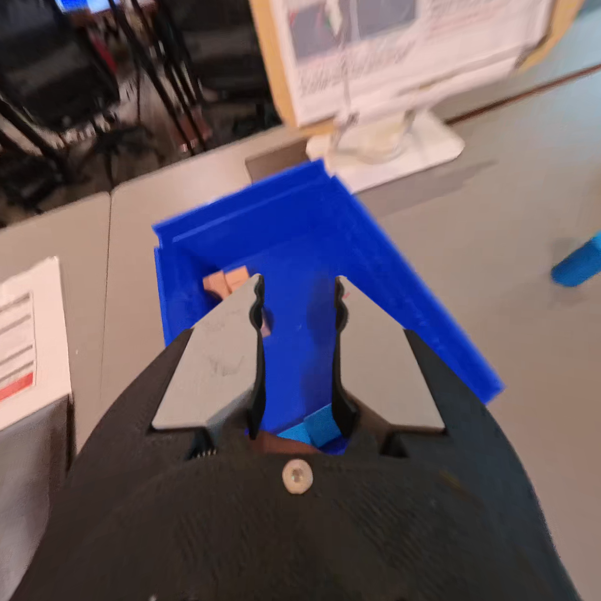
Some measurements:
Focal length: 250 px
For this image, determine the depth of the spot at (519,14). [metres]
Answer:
About 0.260 metres
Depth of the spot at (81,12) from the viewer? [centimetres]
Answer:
About 130.2 centimetres
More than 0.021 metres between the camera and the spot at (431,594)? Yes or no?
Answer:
Yes
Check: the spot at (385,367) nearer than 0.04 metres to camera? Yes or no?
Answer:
No
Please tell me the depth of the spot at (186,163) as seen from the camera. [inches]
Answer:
About 20.2 inches
